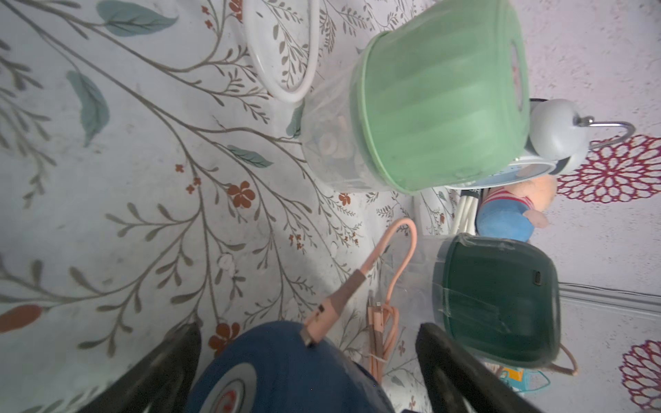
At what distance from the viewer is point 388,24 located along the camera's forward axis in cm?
23.1

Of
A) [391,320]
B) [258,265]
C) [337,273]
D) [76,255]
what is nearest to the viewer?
[76,255]

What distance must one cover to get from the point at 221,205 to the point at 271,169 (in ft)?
0.117

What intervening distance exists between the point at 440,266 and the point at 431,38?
138 mm

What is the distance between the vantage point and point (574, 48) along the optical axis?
0.322 m

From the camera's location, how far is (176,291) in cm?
10.6

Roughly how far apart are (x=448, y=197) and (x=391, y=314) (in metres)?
0.178

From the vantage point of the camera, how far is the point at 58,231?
0.275 ft

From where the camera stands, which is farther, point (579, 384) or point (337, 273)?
point (579, 384)

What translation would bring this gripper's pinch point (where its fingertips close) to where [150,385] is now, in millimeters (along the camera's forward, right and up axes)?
(-29, -47, 1)

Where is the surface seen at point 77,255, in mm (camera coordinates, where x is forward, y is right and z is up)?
(87, -88, -18)

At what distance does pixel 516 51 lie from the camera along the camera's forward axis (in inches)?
3.93

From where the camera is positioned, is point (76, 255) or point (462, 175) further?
point (462, 175)

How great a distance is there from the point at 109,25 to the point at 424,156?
143 mm

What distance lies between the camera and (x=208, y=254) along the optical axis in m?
0.115

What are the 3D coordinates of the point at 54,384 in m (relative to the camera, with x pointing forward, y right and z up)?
(0.081, -0.092, -0.060)

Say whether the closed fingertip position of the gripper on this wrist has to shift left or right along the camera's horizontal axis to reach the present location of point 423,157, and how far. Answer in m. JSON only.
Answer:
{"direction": "right", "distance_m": 0.050}

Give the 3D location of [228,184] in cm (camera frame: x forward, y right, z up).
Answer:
(12.4, -4.6, 1.0)

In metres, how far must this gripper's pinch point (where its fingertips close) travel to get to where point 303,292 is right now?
0.056

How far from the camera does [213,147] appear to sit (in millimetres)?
120

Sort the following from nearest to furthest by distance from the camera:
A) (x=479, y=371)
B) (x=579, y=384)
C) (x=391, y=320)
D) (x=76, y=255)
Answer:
(x=479, y=371)
(x=76, y=255)
(x=391, y=320)
(x=579, y=384)

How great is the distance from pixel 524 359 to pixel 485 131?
0.459ft

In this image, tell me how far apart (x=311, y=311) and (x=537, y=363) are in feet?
0.458

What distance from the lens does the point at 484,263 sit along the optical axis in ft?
0.502

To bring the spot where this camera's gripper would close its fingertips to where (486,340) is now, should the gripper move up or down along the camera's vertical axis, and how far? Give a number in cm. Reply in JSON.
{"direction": "down", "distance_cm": 3.2}

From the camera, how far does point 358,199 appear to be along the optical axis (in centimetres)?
18.9

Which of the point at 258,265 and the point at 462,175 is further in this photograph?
the point at 258,265
